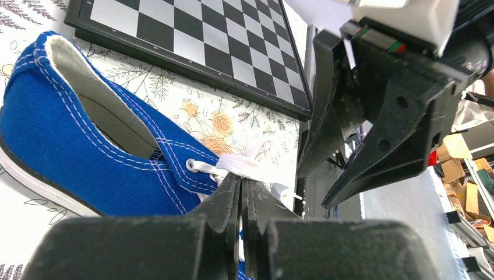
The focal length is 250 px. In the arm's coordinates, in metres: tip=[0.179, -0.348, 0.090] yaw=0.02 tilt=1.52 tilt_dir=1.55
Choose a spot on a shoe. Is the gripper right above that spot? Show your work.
Shoe: pixel (95, 151)
Going straight down, the gripper lands at: (185, 212)
Gap right in the image ≈ -0.076 m
Gap up in the image ≈ -0.002 m
Image right, in the arm's axes = (cos(yaw), sin(yaw)) = (cos(0.02), sin(0.02)) = (1.000, 0.020)
Image up, in the arm's axes = (-sin(yaw), cos(yaw)) = (-0.020, 1.000)
Move = gap right × image right + gap up × image up = -0.076 × (1.000, 0.020) + (-0.002) × (-0.020, 1.000) = (-0.076, -0.004) m
Goal = tip + move = (0.179, -0.348) + (-0.076, -0.004) = (0.103, -0.352) m
Distance to move = √((-0.076)² + (-0.004)²) = 0.076 m
Lined up (within 0.02 m)? 0.076 ≥ 0.02, so no
